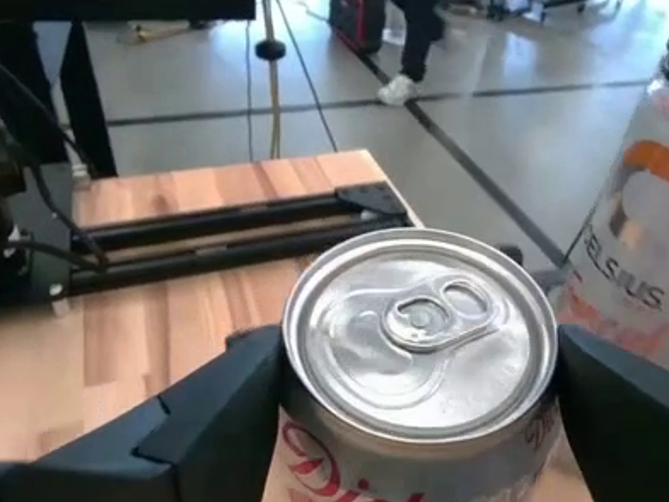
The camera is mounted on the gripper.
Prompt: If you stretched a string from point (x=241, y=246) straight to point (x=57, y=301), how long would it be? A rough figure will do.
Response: 160 millimeters

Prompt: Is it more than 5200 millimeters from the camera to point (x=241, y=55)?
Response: no

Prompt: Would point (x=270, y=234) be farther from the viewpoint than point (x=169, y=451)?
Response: yes

